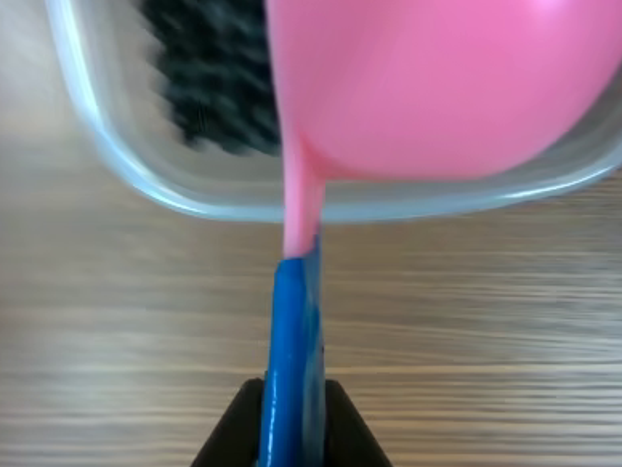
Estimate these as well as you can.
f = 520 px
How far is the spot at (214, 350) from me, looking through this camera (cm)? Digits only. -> 25.4
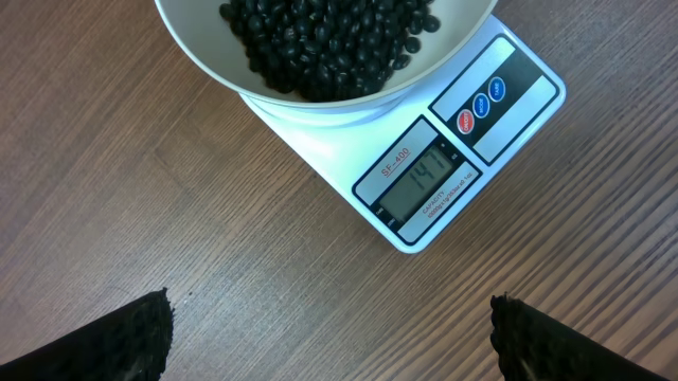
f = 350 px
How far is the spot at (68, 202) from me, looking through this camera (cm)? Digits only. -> 26.8
